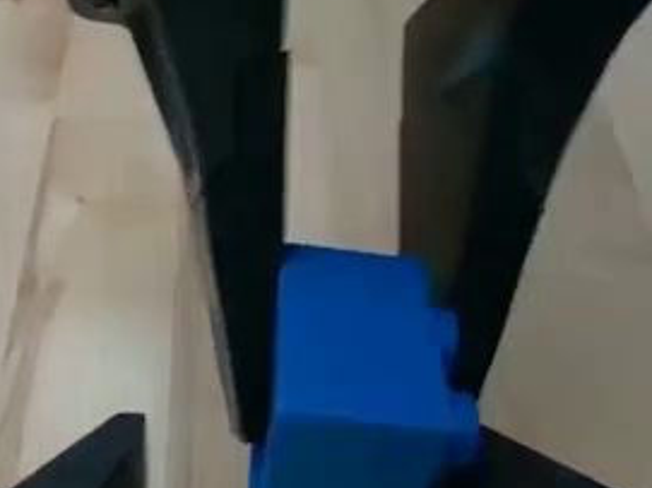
more remote of the spot at pixel 540,34 and the spot at pixel 208,373: The spot at pixel 208,373
the spot at pixel 147,402 distance from lens: 200 millimetres
direct distance the spot at pixel 561,49–the spot at pixel 540,34: 3 millimetres
depth offset the spot at pixel 8,332 relative to the spot at pixel 561,49: 109 millimetres
the spot at pixel 436,20 vs the spot at pixel 10,164 nearer: The spot at pixel 436,20
